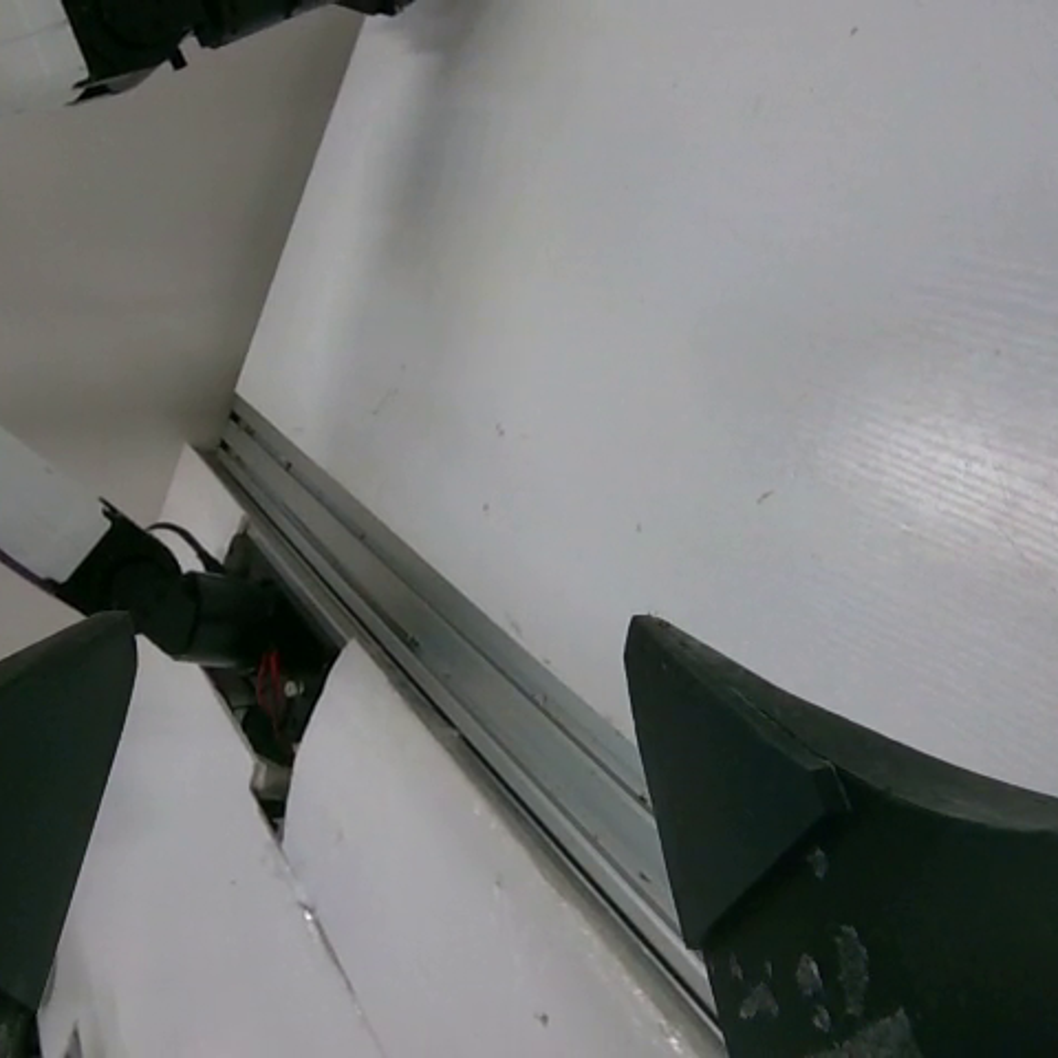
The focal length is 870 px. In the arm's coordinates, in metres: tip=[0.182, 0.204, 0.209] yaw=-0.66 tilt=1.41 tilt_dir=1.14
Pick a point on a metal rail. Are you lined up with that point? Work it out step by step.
Metal rail: at (457, 684)
Where the gripper would land, going straight down: (935, 746)
Gap right in the image ≈ -0.228 m
Gap up in the image ≈ 0.065 m
Image right, in the arm's axes = (cos(yaw), sin(yaw)) = (cos(-0.66), sin(-0.66)) = (0.790, -0.613)
Image up, in the arm's axes = (-sin(yaw), cos(yaw)) = (0.613, 0.790)
Move = gap right × image right + gap up × image up = -0.228 × (0.790, -0.613) + 0.065 × (0.613, 0.790) = (-0.140, 0.191) m
Goal = tip + move = (0.182, 0.204) + (-0.140, 0.191) = (0.042, 0.395) m
Length of the move = √((-0.140)² + 0.191²) = 0.237 m
Lined up (within 0.02 m)? 0.237 ≥ 0.02, so no
